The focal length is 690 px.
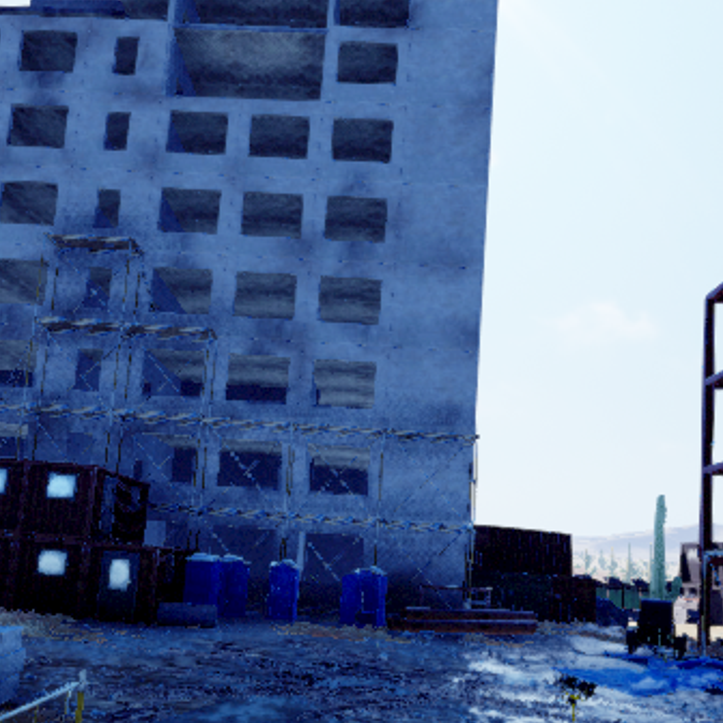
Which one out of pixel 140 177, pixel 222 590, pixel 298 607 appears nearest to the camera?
pixel 222 590

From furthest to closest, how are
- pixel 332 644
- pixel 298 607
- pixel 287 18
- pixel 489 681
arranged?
pixel 287 18, pixel 298 607, pixel 332 644, pixel 489 681

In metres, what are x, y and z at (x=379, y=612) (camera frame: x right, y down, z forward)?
(0.72, 10.05, 26.24)

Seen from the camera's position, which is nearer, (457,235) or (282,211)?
(457,235)

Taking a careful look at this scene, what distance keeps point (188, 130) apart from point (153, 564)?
24.8m

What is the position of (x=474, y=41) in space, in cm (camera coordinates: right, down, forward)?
(534, -1501, 3682)

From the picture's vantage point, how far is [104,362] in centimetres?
3231

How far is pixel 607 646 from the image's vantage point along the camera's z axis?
26.4m

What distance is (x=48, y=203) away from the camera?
38.0 metres

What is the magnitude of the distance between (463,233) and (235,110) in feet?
41.6

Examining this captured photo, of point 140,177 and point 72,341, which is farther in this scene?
point 140,177

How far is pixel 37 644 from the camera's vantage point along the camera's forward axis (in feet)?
51.9

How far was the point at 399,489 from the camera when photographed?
3062 cm

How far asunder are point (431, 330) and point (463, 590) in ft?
39.5

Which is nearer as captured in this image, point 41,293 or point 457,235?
point 457,235

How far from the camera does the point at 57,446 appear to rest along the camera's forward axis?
29.4 m

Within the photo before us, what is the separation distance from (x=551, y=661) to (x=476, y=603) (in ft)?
36.1

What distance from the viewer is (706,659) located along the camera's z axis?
21101mm

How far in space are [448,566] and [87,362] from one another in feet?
71.1

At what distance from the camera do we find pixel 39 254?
111 ft

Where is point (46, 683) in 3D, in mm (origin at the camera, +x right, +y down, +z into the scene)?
(-5860, 5957, 11691)

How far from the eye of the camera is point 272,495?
100ft

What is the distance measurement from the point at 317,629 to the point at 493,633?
8077 mm
